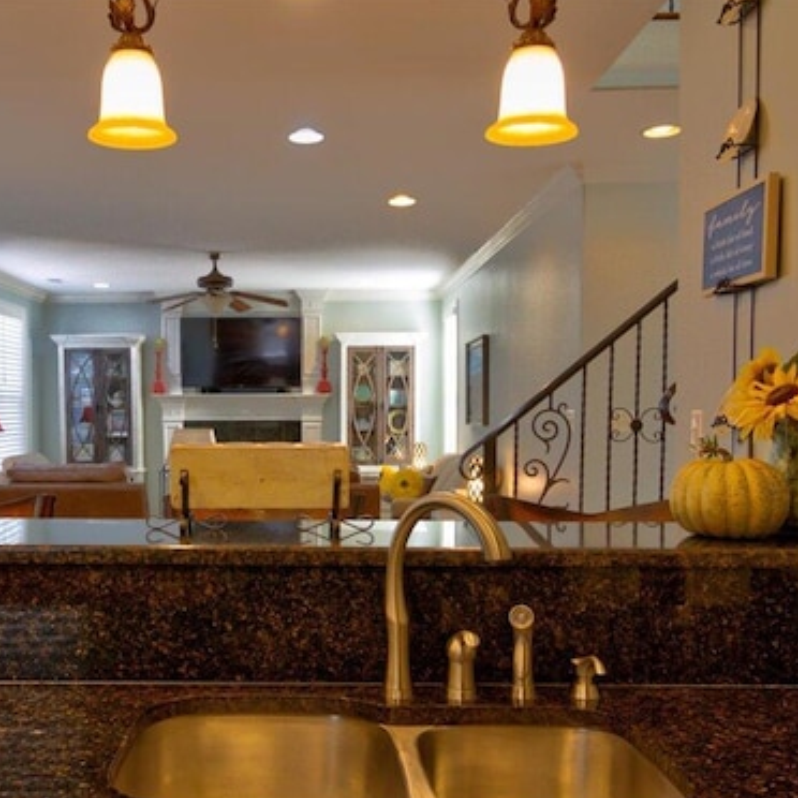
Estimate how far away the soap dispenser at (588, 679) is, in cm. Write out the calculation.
Endpoints: (589, 655), (587, 710)
Physical size ≈ 7.9 cm
Size in pixels = √((589 − 587)² + (710 − 655)²) = 55 px
Focal length ≈ 890 px
Depth = focal length × physical size / size in pixels = 890 × 7.9 / 55 = 127.8 cm
